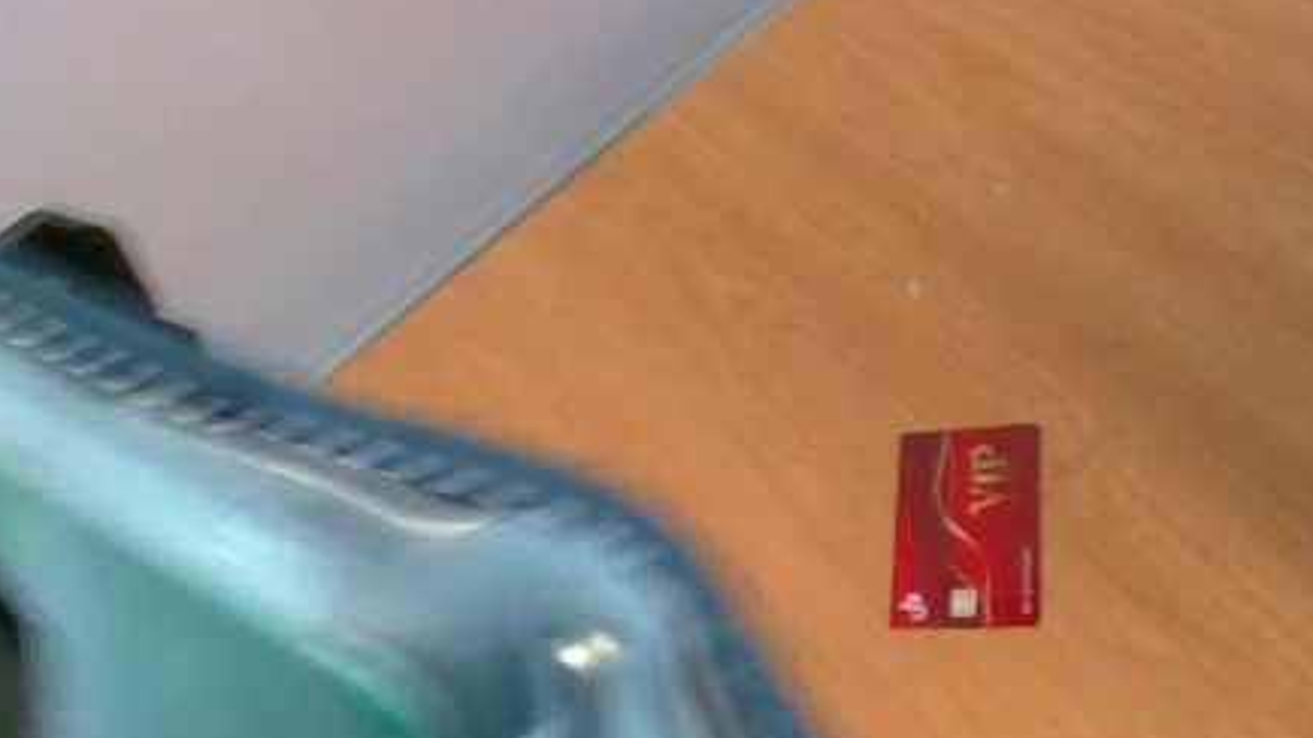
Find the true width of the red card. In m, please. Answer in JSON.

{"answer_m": 0.051}

